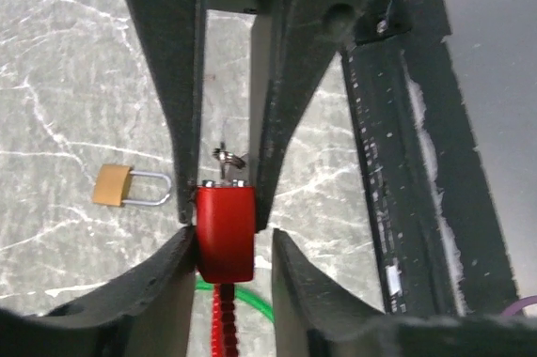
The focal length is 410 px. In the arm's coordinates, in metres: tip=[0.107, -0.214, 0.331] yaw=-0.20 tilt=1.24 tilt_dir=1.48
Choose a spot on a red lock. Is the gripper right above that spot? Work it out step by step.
Red lock: at (225, 202)
Spot straight below the gripper: (236, 238)
Offset right in the picture ≈ 0.005 m, after correcting for the viewing angle (in raw pixels, the point is left of the landing spot)
Offset up in the picture ≈ 0.006 m
Picture right, in the arm's axes = (cos(yaw), sin(yaw)) = (cos(-0.20), sin(-0.20)) = (0.980, -0.199)
Picture up, in the arm's axes = (-sin(yaw), cos(yaw)) = (0.199, 0.980)
Move = offset right × picture right + offset up × picture up = 0.005 × (0.980, -0.199) + 0.006 × (0.199, 0.980) = (0.006, 0.005) m
Goal = tip + move = (0.107, -0.214) + (0.006, 0.005) = (0.113, -0.209) m
Length of the move = √(0.006² + 0.005²) = 0.008 m
Lined up (within 0.02 m)? 0.008 < 0.02, so yes
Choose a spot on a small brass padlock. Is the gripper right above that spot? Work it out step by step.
Small brass padlock: at (114, 180)
Spot straight below the gripper: (236, 238)
Offset right in the picture ≈ -0.285 m
Offset up in the picture ≈ 0.159 m
Picture right, in the arm's axes = (cos(yaw), sin(yaw)) = (cos(-0.20), sin(-0.20)) = (0.980, -0.199)
Picture up, in the arm's axes = (-sin(yaw), cos(yaw)) = (0.199, 0.980)
Move = offset right × picture right + offset up × picture up = -0.285 × (0.980, -0.199) + 0.159 × (0.199, 0.980) = (-0.248, 0.213) m
Goal = tip + move = (0.107, -0.214) + (-0.248, 0.213) = (-0.141, -0.001) m
Length of the move = √((-0.248)² + 0.213²) = 0.327 m
Lined up (within 0.02 m)? 0.327 ≥ 0.02, so no
